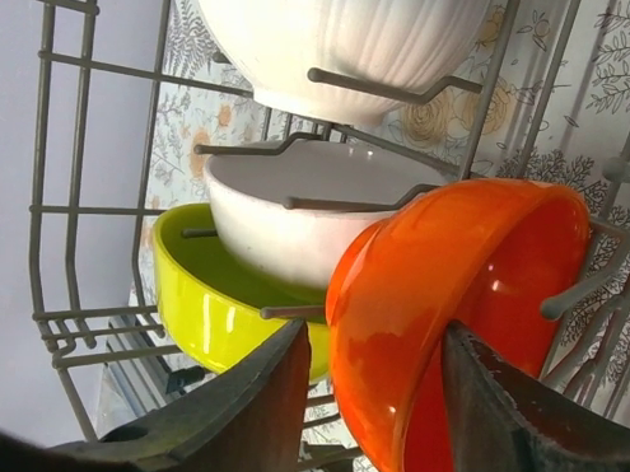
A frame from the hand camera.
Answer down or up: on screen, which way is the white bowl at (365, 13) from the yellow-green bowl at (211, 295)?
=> up
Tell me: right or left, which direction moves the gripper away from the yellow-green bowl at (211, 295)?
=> right
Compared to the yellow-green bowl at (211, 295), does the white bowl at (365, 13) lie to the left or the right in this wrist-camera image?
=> right
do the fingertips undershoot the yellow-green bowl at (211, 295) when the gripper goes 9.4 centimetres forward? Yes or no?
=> no
